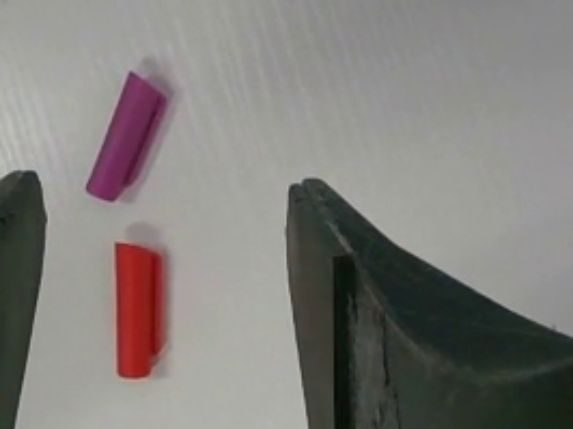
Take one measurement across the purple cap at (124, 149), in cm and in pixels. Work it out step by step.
Real size ≈ 4.0 cm
Endpoints: (106, 198), (149, 83)
Apparent size = √((149 − 106)² + (198 − 83)²) = 123 px
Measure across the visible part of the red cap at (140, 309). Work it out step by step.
Real size ≈ 4.1 cm
Endpoints: (140, 246), (140, 378)
Apparent size = 378 − 246 = 132 px
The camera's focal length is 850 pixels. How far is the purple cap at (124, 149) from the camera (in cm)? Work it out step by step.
Depth = focal length × real size ÷ apparent size = 850 × 4.0 ÷ 123 = 27.6 cm
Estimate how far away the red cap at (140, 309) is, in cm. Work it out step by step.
Depth = focal length × real size ÷ apparent size = 850 × 4.1 ÷ 132 = 26.4 cm
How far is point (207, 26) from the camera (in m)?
0.278
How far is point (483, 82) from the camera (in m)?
0.254
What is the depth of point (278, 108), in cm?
26.9
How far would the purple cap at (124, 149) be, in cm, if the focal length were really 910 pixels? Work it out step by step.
Depth = focal length × real size ÷ apparent size = 910 × 4.0 ÷ 123 = 29.6 cm
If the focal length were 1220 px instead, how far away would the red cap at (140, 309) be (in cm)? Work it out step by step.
Depth = focal length × real size ÷ apparent size = 1220 × 4.1 ÷ 132 = 37.9 cm
